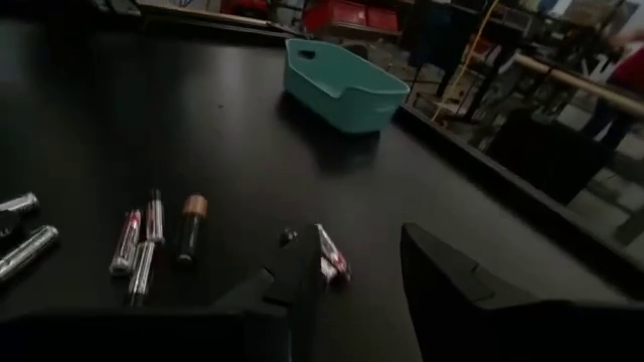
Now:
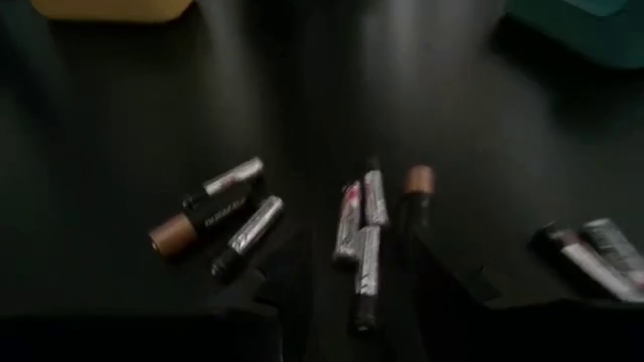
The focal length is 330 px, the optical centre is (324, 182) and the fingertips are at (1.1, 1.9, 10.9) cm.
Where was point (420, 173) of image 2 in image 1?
[195, 200]
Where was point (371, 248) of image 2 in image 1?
[146, 258]
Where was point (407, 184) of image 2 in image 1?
[183, 207]
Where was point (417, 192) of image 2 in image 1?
[191, 213]
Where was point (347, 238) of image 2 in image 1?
[125, 252]
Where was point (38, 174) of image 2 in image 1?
out of view
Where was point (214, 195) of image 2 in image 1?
out of view
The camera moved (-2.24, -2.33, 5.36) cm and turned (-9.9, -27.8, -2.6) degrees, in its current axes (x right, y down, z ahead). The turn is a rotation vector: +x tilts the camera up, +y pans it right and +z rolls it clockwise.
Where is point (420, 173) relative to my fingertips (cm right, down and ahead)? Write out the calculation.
Same point in image 1: (195, 200)
Lens distortion: small
Without the rotation = (195, 200) rotated by (9.9, 27.8, 2.6) degrees = (362, 140)
Disparity in x = 362 − 420 = -58 px
Pixels from centre = 362 − 324 = 38 px
Depth = (focal length × move right − pixels from centre × move ahead) / disparity = (330 × (-2.24) − 38 × 5.36) / (-58) = (-739.2 − 203.68) / (-58) = -942.88 / (-58) = 16.3 cm
Right of the camera = (x − centre x) × depth / focal length = (420 − 324) × 16.3 / 330 = 4.7 cm
Down from the camera = (y − centre y) × depth / focal length = (173 − 182) × 16.3 / 330 = -0.4 cm
From the fingertips = (right, down, depth) − fingertips = (4.7, -0.4, 16.3) − (1.1, 1.9, 10.9) = (3.6, -2.3, 5.4) cm
Would closing now pinch that exact spot? no
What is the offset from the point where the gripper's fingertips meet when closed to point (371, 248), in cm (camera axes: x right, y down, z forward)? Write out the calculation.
Same point in image 1: (146, 258)
Lens distortion: small
Without the rotation = (146, 258) rotated by (9.9, 27.8, 2.6) degrees = (321, 190)
Disparity in y = 190 − 248 = -58 px
Pixels from centre = 190 − 182 = 8 px
Depth = (focal length × move down − pixels from centre × move ahead) / disparity = (330 × (-2.33) − 8 × 5.36) / (-58) = (-768.9 − 42.88) / (-58) = -811.78 / (-58) = 14.0 cm
Right of the camera = (x − centre x) × depth / focal length = (371 − 324) × 14.0 / 330 = 2.0 cm
Down from the camera = (y − centre y) × depth / focal length = (248 − 182) × 14.0 / 330 = 2.8 cm
From the fingertips = (right, down, depth) − fingertips = (2.0, 2.8, 14.0) − (1.1, 1.9, 10.9) = (0.9, 0.9, 3.1) cm
Would closing now pinch that exact spot? no
